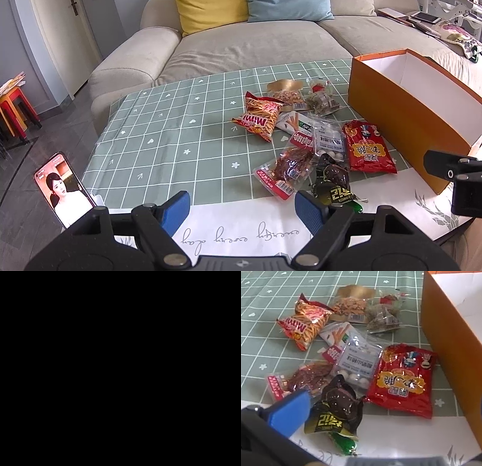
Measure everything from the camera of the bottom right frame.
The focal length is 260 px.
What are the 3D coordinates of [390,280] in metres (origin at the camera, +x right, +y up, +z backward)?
(0.069, 0.212, -0.614)

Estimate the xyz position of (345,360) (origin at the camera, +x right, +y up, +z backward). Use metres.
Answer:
(-0.024, 0.012, -0.394)

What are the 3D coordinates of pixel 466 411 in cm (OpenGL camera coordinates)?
(13.8, -6.1, -33.7)

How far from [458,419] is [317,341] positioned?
0.273 metres

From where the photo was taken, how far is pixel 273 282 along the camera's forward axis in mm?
648

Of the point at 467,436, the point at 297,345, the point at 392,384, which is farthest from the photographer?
the point at 297,345

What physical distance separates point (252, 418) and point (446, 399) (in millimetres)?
322

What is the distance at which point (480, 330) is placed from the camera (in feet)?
1.516

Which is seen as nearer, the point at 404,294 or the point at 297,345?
the point at 297,345

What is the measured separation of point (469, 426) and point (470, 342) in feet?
0.388

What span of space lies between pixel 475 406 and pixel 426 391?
7.4 centimetres

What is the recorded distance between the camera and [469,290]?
452mm

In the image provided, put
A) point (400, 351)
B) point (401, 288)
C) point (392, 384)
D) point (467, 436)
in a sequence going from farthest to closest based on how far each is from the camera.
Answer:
1. point (401, 288)
2. point (400, 351)
3. point (392, 384)
4. point (467, 436)

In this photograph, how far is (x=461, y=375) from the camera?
0.336 metres

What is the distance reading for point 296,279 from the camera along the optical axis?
0.647 meters

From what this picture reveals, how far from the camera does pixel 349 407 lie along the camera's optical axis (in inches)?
13.54

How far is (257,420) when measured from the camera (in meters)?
0.086

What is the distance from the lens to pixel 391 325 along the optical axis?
0.457 metres

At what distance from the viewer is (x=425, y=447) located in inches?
12.56

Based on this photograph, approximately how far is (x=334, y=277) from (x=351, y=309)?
190 millimetres

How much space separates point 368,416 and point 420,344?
0.556 feet

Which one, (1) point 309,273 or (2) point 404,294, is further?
(1) point 309,273

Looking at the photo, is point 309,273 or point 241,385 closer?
point 241,385
